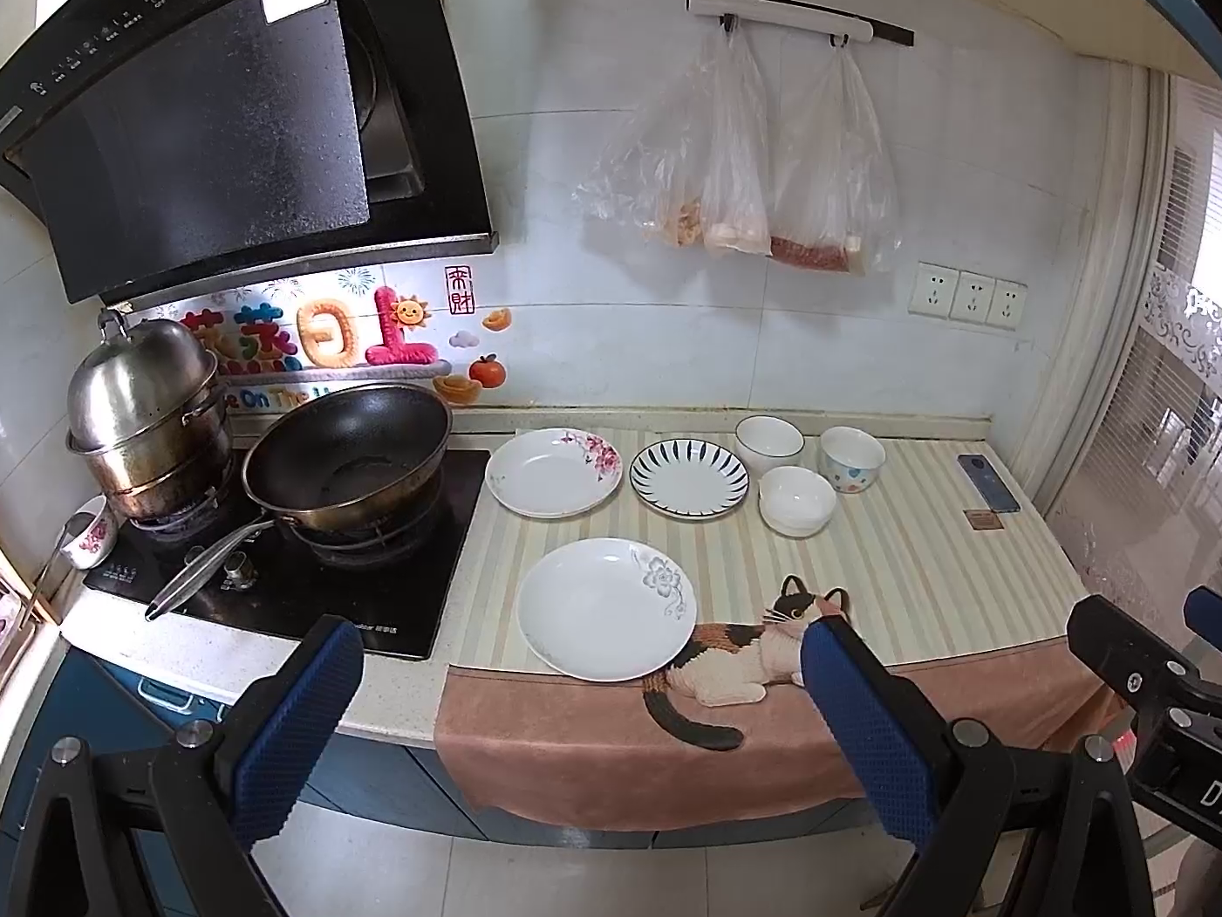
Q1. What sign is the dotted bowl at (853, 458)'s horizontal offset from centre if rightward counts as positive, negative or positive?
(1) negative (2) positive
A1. (2) positive

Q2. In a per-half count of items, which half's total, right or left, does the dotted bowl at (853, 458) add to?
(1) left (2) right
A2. (2) right

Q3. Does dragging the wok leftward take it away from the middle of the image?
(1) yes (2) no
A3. (1) yes

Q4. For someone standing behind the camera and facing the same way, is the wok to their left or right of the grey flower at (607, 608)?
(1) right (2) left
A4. (2) left

